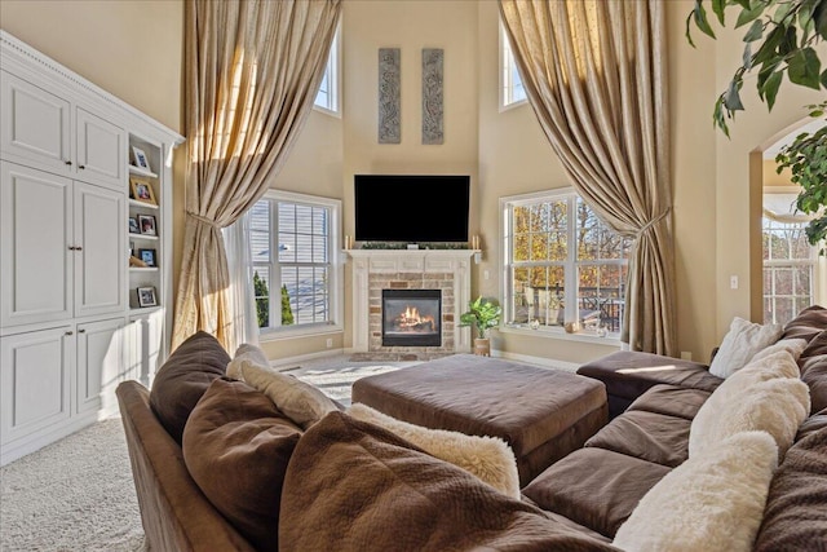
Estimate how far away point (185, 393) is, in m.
1.273
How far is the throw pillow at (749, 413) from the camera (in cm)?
100.1
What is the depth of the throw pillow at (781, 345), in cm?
187.6
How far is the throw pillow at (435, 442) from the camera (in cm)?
88.4
